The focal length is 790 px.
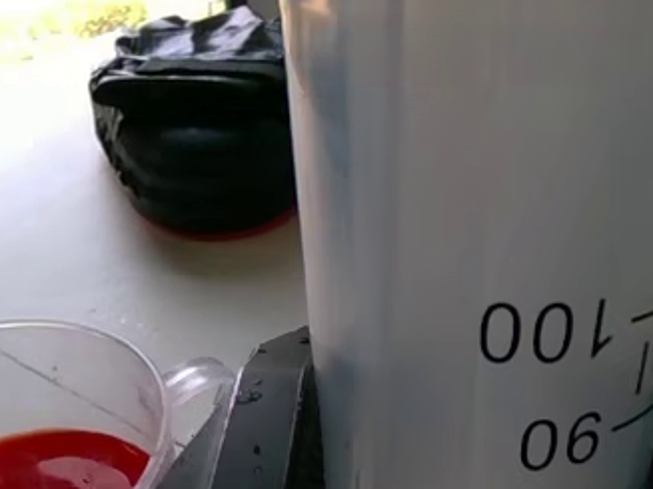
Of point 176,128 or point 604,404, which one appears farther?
point 176,128

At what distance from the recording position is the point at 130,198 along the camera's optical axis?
1.632 feet

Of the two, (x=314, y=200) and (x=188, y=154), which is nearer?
(x=314, y=200)

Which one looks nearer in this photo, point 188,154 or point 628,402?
point 628,402

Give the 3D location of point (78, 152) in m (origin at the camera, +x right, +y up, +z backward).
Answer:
(-0.175, 0.064, -0.568)

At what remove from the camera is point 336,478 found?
75mm

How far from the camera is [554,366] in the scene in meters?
0.062

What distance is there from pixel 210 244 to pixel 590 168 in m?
0.409

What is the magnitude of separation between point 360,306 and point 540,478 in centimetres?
2.1

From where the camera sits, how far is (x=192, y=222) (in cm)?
45.6

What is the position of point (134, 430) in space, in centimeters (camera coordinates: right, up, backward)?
(-5.2, -5.0, -21.1)

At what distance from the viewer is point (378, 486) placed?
0.071 m

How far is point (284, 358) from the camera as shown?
7.9cm

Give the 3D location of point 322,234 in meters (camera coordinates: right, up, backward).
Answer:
(0.000, 0.001, -0.066)

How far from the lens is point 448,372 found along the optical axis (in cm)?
6.3

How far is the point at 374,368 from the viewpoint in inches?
2.61

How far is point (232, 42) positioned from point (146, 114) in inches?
3.00

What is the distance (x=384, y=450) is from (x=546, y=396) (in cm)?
1.5

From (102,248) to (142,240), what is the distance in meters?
0.023

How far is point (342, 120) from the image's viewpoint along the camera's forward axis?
61 mm

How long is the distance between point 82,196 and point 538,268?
0.489 m
